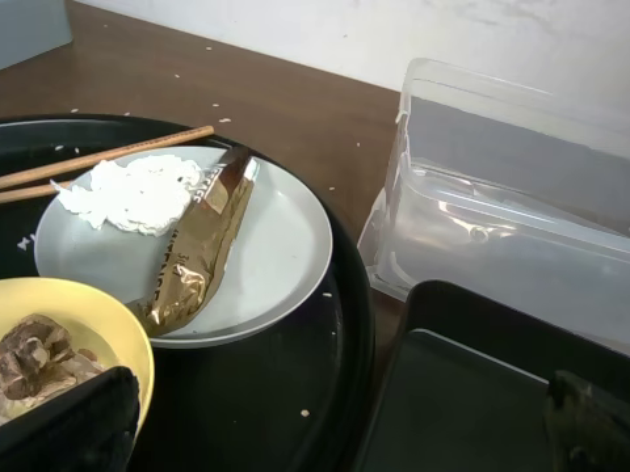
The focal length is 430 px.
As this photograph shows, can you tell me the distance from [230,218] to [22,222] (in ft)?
0.460

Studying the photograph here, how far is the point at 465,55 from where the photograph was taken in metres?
0.534

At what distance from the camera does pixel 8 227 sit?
0.294 metres

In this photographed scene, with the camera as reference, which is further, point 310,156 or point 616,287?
point 310,156

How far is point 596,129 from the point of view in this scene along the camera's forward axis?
36.5cm

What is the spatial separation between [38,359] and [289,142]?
0.301 m

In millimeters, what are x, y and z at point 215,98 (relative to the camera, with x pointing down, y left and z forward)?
(-151, 108, 476)

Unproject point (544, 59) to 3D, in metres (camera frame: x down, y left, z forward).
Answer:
(-0.221, -0.287, 0.514)

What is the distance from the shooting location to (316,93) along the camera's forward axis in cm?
52.9

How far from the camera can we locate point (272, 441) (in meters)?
0.220

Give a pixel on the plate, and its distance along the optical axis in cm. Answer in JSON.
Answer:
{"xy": [277, 256], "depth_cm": 31.0}

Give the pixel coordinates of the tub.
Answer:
[579, 224]

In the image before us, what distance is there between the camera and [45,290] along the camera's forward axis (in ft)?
0.697

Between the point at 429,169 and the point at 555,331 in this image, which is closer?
the point at 555,331

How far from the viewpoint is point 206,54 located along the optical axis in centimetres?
55.6

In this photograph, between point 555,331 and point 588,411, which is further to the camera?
point 555,331

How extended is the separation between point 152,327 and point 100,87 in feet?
1.065

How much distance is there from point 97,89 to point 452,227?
1.282 feet

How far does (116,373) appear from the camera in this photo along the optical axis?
0.295 ft

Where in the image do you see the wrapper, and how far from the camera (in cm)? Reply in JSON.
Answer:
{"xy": [202, 243], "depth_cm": 27.0}
